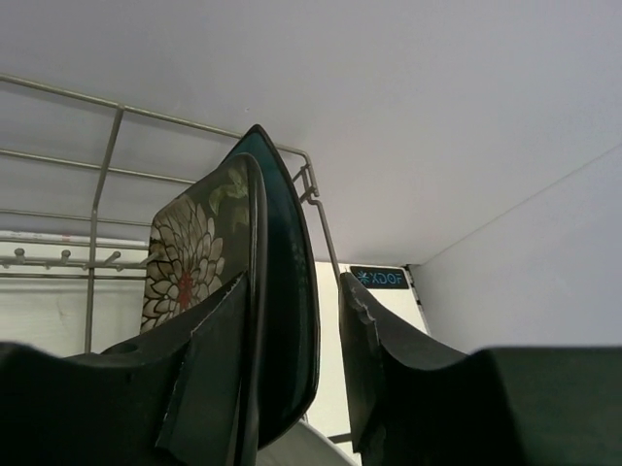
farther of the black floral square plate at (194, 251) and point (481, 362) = black floral square plate at (194, 251)
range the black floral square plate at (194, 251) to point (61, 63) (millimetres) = 132
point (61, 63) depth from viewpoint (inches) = 8.5
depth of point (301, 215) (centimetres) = 19.7
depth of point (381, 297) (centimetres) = 53.6
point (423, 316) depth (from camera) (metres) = 0.590
